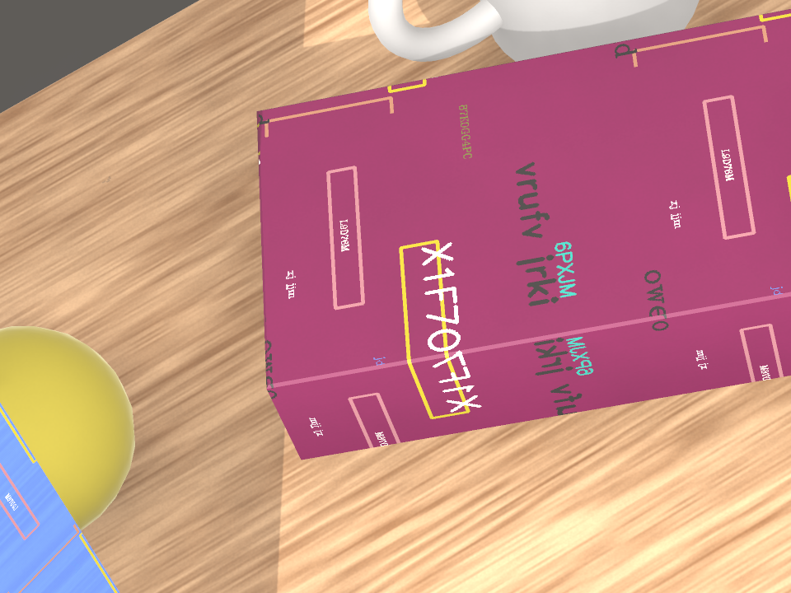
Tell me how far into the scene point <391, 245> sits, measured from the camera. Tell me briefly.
It's about 31.3 in away.

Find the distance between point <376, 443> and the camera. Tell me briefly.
I'd estimate 31.6 in.

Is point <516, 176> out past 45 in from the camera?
No

